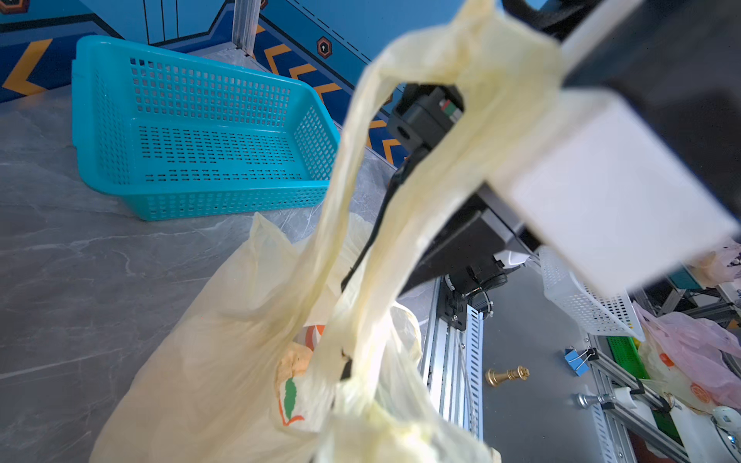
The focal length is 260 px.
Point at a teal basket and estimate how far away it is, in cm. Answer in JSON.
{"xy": [199, 137], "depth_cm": 47.4}
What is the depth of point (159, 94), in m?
0.43
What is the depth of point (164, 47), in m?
0.55
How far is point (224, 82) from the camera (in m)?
0.46
